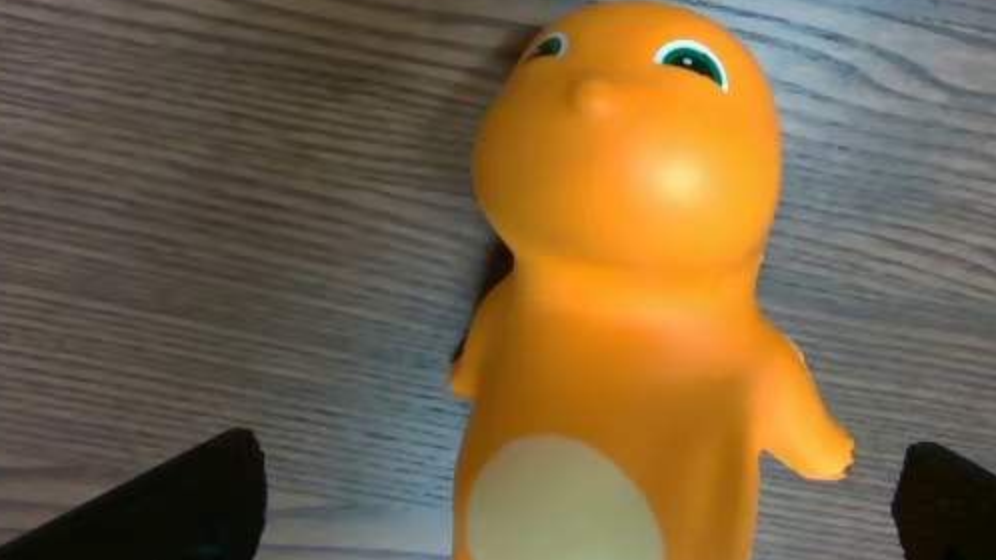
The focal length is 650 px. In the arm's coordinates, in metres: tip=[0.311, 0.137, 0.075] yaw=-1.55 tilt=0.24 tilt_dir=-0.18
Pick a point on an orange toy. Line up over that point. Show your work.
Orange toy: pixel (633, 375)
Spot straight below the gripper: (573, 389)
Error right in the picture ≈ 0.011 m
Error up in the picture ≈ 0.003 m
Picture right, in the arm's axes = (cos(yaw), sin(yaw)) = (cos(-1.55), sin(-1.55)) = (0.021, -1.000)
Picture up, in the arm's axes = (-sin(yaw), cos(yaw)) = (1.000, 0.021)
Move = error right * picture right + error up * picture up = 0.011 * (0.021, -1.000) + 0.003 * (1.000, 0.021) = (0.003, -0.011) m
Goal = tip + move = (0.311, 0.137) + (0.003, -0.011) = (0.314, 0.126) m
Distance to move = sqrt(0.003^2 + (-0.011)^2) = 0.011 m
Already lined up (within 0.02 m)? 0.011 < 0.02, so yes
